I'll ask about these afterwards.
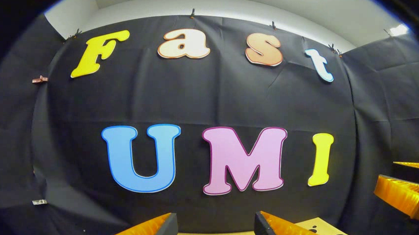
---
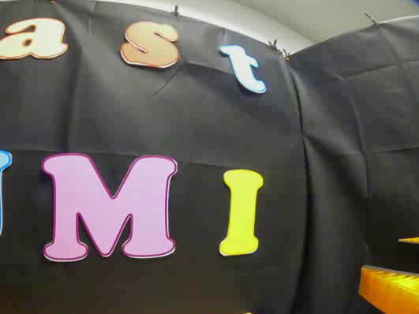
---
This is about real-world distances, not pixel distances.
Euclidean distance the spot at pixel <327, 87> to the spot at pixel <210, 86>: 0.602 m
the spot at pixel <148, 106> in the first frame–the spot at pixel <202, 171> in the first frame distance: 0.349 m
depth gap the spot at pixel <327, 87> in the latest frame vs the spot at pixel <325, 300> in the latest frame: 0.278 m
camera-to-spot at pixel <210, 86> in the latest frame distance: 0.900 m
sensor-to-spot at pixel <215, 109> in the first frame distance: 0.605 m
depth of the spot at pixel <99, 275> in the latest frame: 0.572 m
